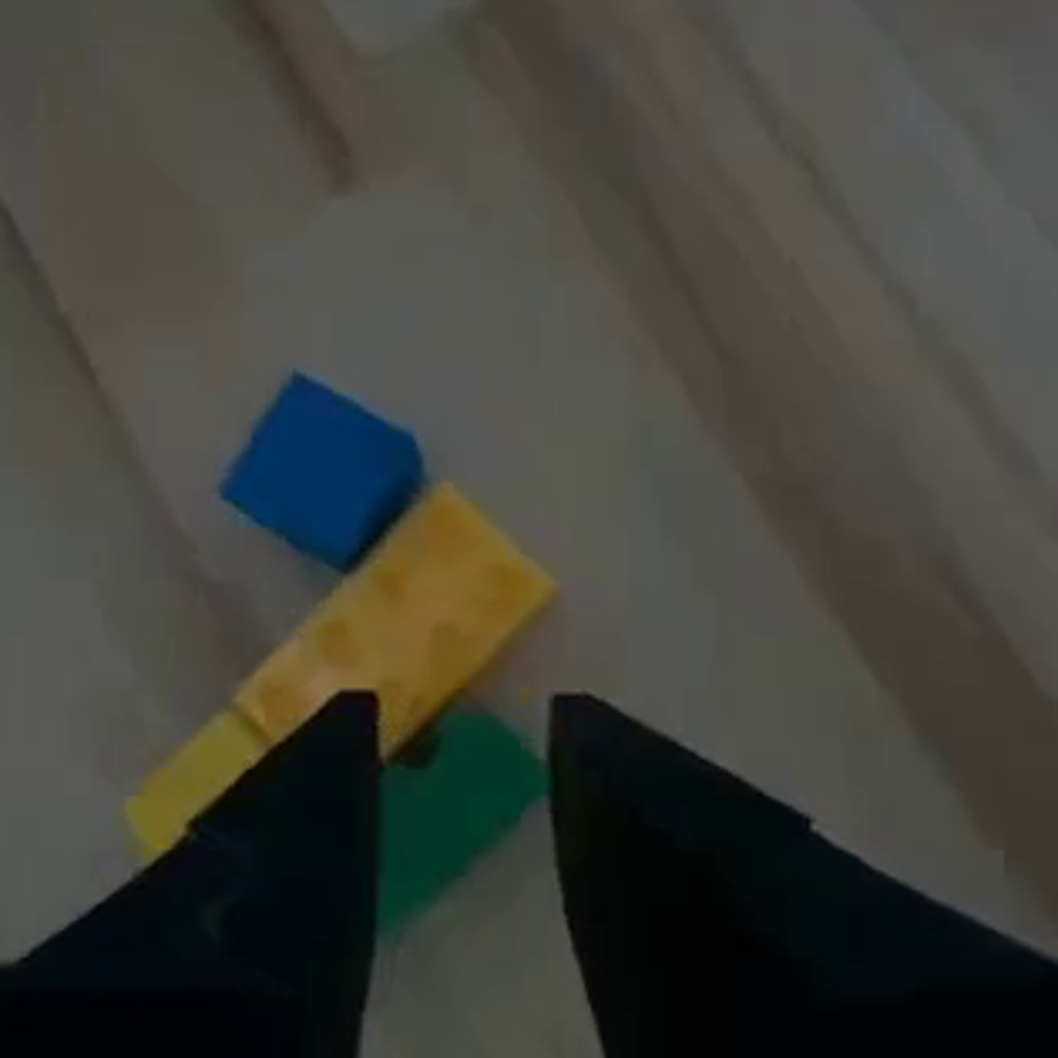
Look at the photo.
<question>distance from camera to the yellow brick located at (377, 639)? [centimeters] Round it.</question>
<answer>The camera is 22 centimeters from the yellow brick located at (377, 639).</answer>
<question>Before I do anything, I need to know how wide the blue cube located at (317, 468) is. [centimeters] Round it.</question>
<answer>Approximately 3 centimeters.</answer>
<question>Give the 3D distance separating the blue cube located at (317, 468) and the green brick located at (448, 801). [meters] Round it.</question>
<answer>It comes to 0.07 meters.</answer>
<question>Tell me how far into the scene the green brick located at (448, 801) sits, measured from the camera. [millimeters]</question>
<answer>Approximately 204 millimeters.</answer>
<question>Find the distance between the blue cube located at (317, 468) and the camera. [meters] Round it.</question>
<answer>Somewhere near 0.22 meters.</answer>
